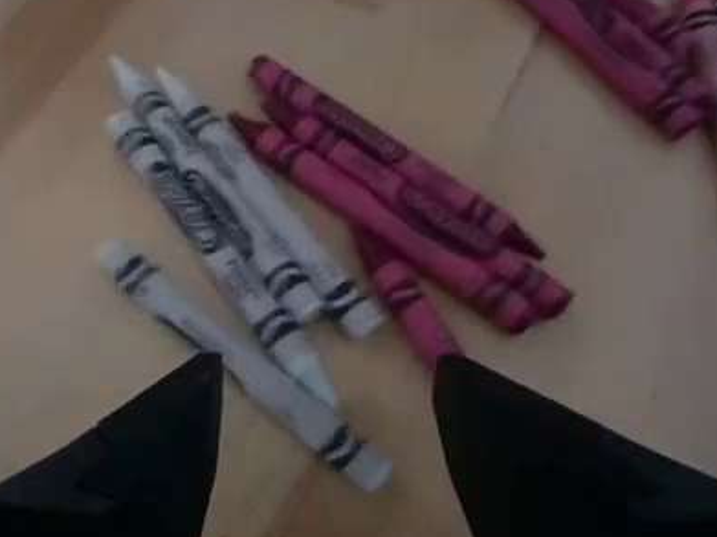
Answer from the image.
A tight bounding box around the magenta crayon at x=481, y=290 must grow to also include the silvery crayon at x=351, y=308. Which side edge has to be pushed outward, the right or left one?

Left

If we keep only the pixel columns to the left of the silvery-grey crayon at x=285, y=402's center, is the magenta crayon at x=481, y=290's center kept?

No

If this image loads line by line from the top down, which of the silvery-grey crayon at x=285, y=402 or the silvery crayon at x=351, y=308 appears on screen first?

The silvery crayon

